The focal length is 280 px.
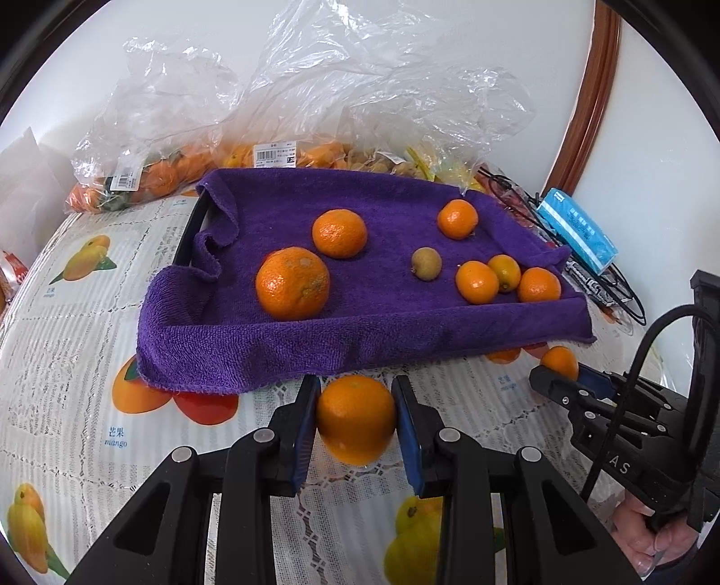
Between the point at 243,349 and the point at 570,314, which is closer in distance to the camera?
the point at 243,349

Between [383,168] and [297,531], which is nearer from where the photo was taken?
[297,531]

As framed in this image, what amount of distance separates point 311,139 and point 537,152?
1.786 feet

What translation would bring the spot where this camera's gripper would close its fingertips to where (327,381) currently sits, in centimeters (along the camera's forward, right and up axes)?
(1.6, -1.5, -0.3)

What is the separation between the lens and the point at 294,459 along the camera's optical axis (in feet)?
0.229

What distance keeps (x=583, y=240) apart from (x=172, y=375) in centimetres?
51.5

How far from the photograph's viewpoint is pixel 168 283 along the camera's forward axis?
120 mm

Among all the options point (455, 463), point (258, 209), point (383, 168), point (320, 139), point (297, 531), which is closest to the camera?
point (455, 463)

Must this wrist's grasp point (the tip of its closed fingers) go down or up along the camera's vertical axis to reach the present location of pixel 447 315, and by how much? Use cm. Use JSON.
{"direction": "up", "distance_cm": 3.3}

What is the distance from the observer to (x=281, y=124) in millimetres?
257

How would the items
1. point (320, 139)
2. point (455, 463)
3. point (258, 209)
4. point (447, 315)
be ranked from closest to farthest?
point (455, 463) < point (447, 315) < point (258, 209) < point (320, 139)

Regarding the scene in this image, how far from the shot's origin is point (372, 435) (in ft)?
0.311

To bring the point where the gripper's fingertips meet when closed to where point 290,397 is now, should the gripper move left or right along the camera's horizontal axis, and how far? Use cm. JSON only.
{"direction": "left", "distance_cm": 3.3}

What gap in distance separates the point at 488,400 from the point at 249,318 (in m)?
0.157

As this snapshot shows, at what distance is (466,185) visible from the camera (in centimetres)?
28.5

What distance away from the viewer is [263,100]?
0.648 ft

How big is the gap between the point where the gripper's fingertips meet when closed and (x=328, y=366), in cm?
1.6

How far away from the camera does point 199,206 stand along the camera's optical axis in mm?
184

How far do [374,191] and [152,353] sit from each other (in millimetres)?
264

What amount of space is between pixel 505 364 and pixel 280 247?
0.633 ft

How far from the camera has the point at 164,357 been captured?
10.7 centimetres

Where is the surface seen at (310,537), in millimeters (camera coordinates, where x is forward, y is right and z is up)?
(90, -20, -98)

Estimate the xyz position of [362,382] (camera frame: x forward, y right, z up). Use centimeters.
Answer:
(10.3, 0.3, -2.7)

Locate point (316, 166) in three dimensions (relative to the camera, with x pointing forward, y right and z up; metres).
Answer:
(0.299, -0.047, 0.176)

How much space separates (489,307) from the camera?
0.156 meters

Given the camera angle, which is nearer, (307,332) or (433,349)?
(307,332)

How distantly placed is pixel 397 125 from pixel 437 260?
8.01 inches
